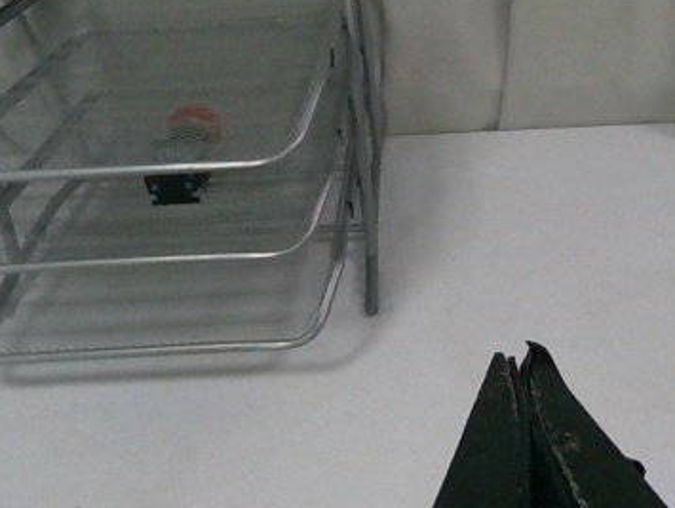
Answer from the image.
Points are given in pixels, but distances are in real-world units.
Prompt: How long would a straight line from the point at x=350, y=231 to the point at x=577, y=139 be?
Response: About 27.4 cm

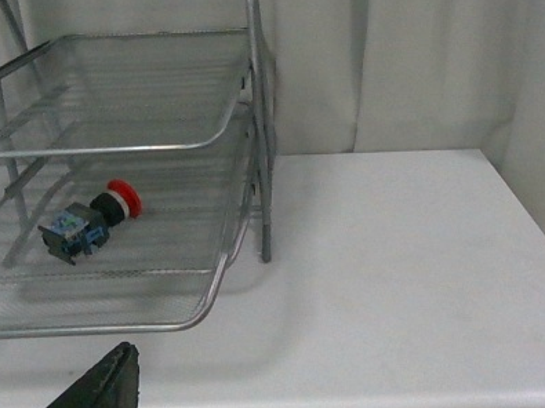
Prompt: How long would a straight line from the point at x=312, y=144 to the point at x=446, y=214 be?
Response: About 23.8 cm

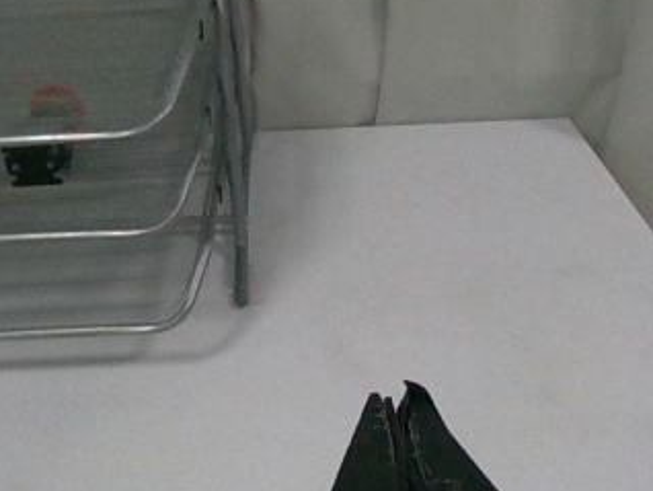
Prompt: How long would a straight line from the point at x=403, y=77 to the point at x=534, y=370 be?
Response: About 34.4 cm

